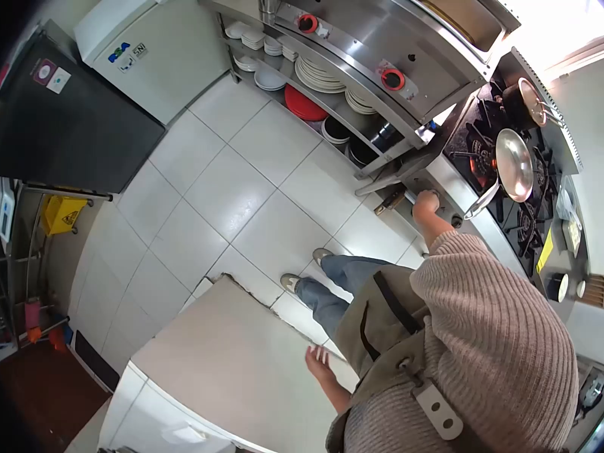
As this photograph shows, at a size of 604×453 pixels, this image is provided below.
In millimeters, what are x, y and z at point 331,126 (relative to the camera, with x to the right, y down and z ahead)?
(131, -466, 999)

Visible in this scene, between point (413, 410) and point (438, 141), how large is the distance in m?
0.624

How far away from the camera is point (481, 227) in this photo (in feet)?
1.660

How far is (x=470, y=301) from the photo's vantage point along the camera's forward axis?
15.6 centimetres

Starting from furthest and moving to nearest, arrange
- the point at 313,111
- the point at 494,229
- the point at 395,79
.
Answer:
the point at 313,111 → the point at 494,229 → the point at 395,79

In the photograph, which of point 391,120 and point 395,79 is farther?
point 391,120

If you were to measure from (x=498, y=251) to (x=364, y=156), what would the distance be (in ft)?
2.286

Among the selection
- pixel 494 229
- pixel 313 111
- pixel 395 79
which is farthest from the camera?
pixel 313 111

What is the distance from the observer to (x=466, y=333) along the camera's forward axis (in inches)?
5.57

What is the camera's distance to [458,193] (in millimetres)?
485

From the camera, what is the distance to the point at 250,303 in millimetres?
1218

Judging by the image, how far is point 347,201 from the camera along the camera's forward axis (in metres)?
1.269

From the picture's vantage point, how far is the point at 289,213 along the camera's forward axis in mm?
1249

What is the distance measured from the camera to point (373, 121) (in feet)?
2.756

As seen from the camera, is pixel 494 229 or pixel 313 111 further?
pixel 313 111

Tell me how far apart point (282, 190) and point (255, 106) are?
20.07 inches

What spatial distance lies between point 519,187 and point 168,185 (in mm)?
1580

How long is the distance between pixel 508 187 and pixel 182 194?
4.822 ft

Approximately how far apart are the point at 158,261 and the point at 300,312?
0.964 meters

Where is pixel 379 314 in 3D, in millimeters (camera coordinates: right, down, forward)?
(196, 227, 543)

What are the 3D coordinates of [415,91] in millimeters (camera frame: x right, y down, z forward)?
(266, -328, 438)

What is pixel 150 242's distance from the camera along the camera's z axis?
1.202m
